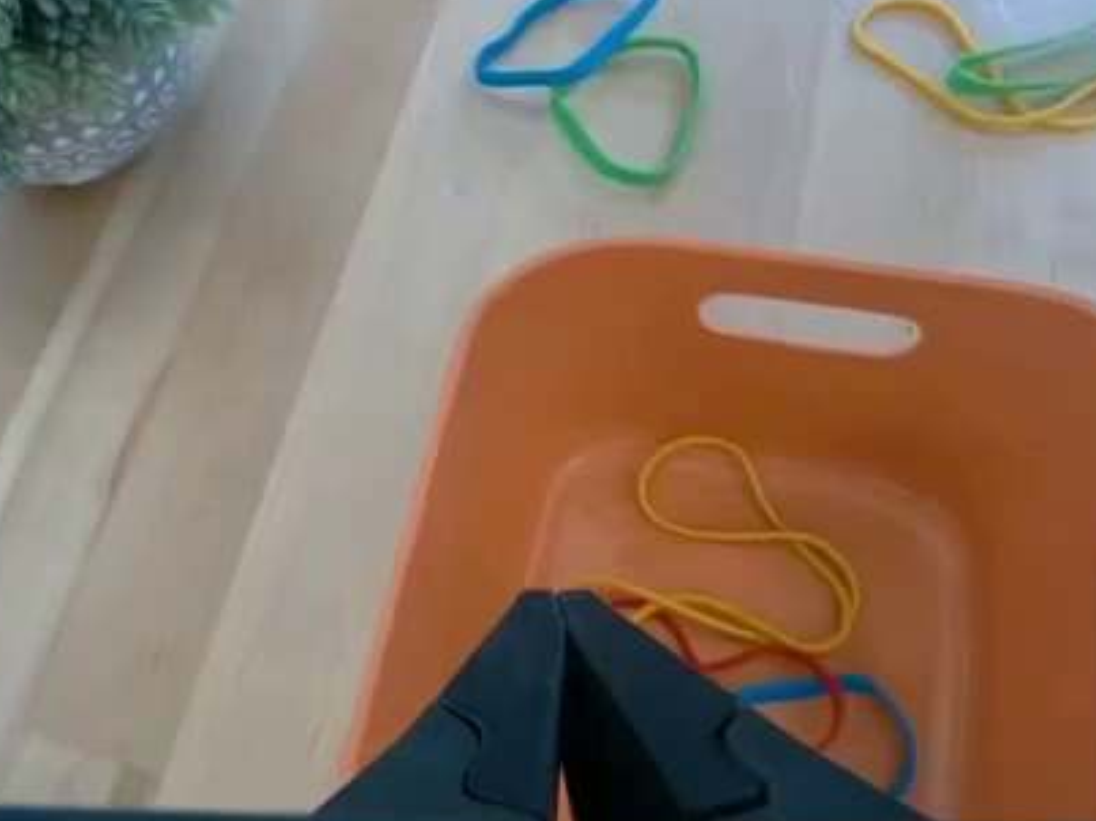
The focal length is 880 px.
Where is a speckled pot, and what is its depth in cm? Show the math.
Position in the image: (77, 150)
Edge pixels: (26, 181), (189, 76)
Size in the image = √((189 − 26)² + (181 − 76)²) = 194 px
Real size ≈ 6.8 cm
Distance from the camera = focal length × real size / size in the image = 880 × 6.8 / 194 = 30.8 cm
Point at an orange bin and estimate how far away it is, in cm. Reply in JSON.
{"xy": [972, 452], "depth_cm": 21.7}
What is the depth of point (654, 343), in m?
0.216
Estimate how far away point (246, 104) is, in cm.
32.8
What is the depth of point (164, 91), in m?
0.301
